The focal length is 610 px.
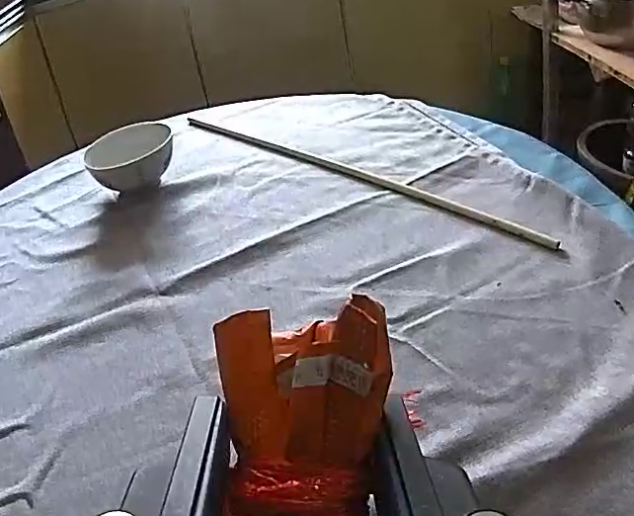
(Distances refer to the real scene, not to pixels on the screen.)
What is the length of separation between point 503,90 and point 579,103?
419 millimetres

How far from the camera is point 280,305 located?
0.504 m

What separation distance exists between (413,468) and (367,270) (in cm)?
43.2

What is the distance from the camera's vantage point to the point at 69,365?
481 millimetres

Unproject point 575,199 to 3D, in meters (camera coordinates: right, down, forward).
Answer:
(0.239, -0.054, 0.523)

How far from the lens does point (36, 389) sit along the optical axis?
0.460m

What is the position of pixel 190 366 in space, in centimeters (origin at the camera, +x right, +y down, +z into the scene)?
(-9.9, 8.5, 46.2)

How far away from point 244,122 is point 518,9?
1075 mm

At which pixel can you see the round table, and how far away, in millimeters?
(144,330), 503 millimeters

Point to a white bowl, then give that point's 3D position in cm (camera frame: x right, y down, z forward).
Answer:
[129,157], at (-22.9, -12.3, 71.3)

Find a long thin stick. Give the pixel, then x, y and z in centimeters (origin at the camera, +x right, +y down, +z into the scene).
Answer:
(372, 178), at (6.0, -8.5, 64.5)

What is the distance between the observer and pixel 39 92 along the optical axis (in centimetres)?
147.7

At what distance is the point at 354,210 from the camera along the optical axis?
0.602 m

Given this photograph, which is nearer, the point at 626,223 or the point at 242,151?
the point at 626,223

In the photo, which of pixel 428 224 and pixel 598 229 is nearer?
pixel 598 229

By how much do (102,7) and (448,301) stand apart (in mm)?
1419

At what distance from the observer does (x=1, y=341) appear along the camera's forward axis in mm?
516

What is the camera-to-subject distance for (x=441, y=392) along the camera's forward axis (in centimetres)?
40.7

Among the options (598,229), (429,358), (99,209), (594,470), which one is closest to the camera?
(594,470)

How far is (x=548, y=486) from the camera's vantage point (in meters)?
0.329
